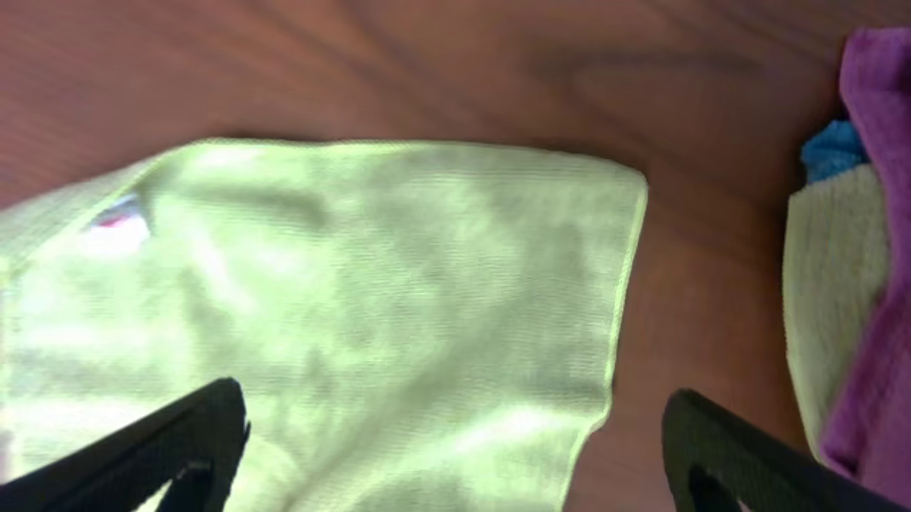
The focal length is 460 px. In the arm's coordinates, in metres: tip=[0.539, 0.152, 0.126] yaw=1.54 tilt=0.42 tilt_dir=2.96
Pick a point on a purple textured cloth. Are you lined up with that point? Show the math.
Purple textured cloth: pixel (864, 447)
Spot straight below the gripper: (434, 324)
Gap right in the image ≈ 0.184 m
Gap up in the image ≈ -0.047 m
Image right, in the arm's axes = (cos(yaw), sin(yaw)) = (cos(1.54), sin(1.54)) = (0.031, 1.000)
Image up, in the arm's axes = (-sin(yaw), cos(yaw)) = (-1.000, 0.031)
Move = gap right × image right + gap up × image up = 0.184 × (0.031, 1.000) + (-0.047) × (-1.000, 0.031) = (0.053, 0.183) m
Target = tip + move = (0.539, 0.152) + (0.053, 0.183) = (0.592, 0.335) m
Distance to move = √(0.053² + 0.183²) = 0.191 m
Lined up (within 0.02 m)? 0.191 ≥ 0.02, so no
